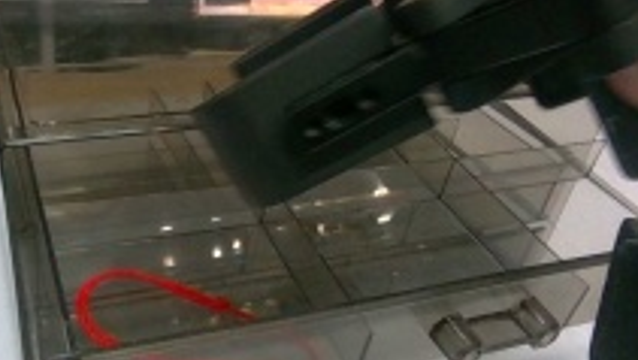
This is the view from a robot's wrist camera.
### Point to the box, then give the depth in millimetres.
column 249, row 228, 232 mm

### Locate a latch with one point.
column 482, row 325

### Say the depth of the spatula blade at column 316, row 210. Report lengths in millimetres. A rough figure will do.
This photo doesn't show any spatula blade.

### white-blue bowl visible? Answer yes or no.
no

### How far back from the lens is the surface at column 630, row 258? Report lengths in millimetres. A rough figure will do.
I'd estimate 86 mm.

